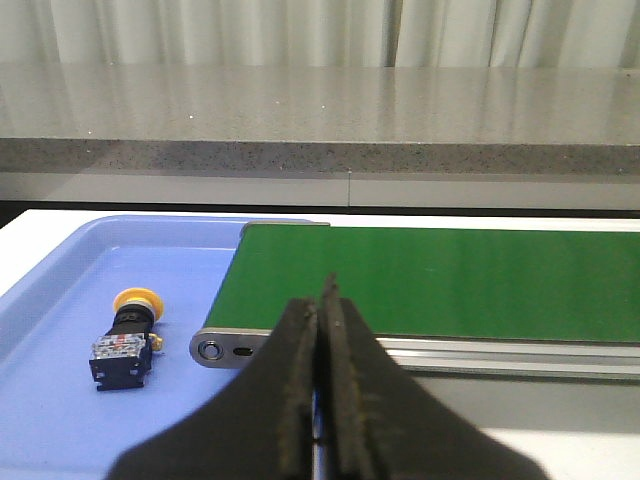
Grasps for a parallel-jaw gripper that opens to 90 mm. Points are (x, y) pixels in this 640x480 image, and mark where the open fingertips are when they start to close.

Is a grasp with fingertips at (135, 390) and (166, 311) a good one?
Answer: Yes

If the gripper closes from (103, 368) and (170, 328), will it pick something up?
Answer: No

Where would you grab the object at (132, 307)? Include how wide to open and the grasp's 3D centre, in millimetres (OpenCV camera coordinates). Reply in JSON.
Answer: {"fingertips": [[84, 357], [182, 341]], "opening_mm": 69, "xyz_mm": [-140, 99, 372]}

